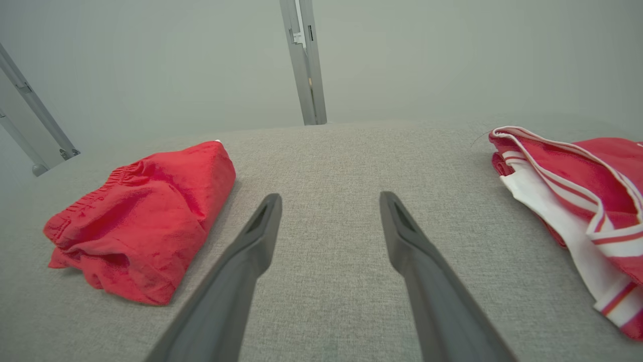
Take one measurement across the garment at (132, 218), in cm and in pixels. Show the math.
True size ≈ 14.1 cm
Edges: (97, 288), (166, 152)
Apparent size = √((166 − 97)² + (288 − 152)²) = 153 px
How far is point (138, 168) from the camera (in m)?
0.273
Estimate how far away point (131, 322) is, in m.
0.187
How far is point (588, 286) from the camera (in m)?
0.158
